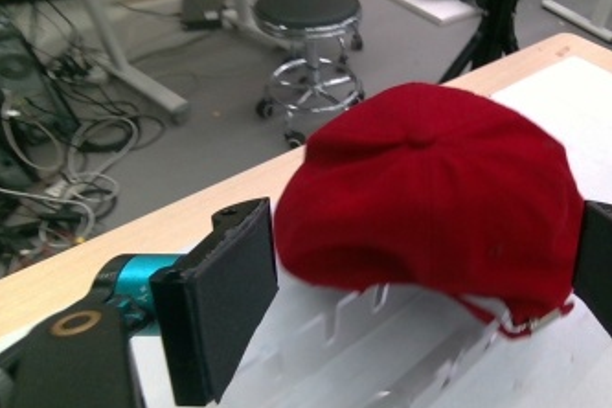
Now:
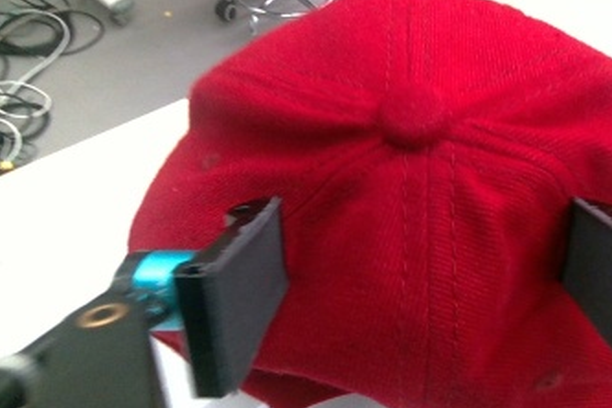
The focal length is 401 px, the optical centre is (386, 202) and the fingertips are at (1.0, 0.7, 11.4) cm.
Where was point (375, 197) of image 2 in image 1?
[405, 168]
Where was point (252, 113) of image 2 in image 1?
[345, 145]
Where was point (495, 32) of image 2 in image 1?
[457, 102]
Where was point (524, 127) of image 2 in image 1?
[473, 138]
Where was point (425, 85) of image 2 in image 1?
[426, 124]
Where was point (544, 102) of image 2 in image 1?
[481, 128]
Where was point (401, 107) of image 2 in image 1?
[416, 133]
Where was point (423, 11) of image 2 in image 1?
[425, 96]
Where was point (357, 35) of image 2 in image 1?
[393, 107]
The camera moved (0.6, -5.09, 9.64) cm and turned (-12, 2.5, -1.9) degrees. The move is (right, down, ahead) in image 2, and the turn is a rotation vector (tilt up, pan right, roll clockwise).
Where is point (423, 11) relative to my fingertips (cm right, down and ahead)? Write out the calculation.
In image 1: (425, 96)
Lens distortion: small, but the parallax is too slight for a reliable depth
Estimated depth ~ 13.0 cm
Right of the camera = (x - centre x) * depth / focal length = (423 - 386) * 13.0 / 401 = 1.2 cm
Down from the camera = (y - centre y) * depth / focal length = (11 - 202) * 13.0 / 401 = -6.2 cm
From the fingertips = (right, down, depth) - fingertips = (1.2, -6.2, 13.0) - (1.0, 0.7, 11.4) = (0.2, -6.9, 1.6) cm
If I closed now, would that point be between the fingertips? no
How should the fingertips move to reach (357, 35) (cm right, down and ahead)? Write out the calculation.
In image 1: (393, 107)
Lens distortion: small
Without the rotation = (393, 107) rotated by (12, -2.5, 1.9) degrees = (380, 12)
Shift in x = 380 - 357 = 23 px
Pixels from centre = 380 - 386 = -6 px
Depth = (focal length * move right - pixels from centre * move ahead) / shift = (401 * 0.6 - (-6) * 9.64) / 23 = (240.6 - (-57.84)) / 23 = 298.44 / 23 = 13.0 cm
Right of the camera = (x - centre x) * depth / focal length = (357 - 386) * 13.0 / 401 = -0.9 cm
Down from the camera = (y - centre y) * depth / focal length = (35 - 202) * 13.0 / 401 = -5.4 cm
From the fingertips = (right, down, depth) - fingertips = (-0.9, -5.4, 13.0) - (1.0, 0.7, 11.4) = (-1.9, -6.1, 1.6) cm
If I closed now, would that point be between the fingertips? no
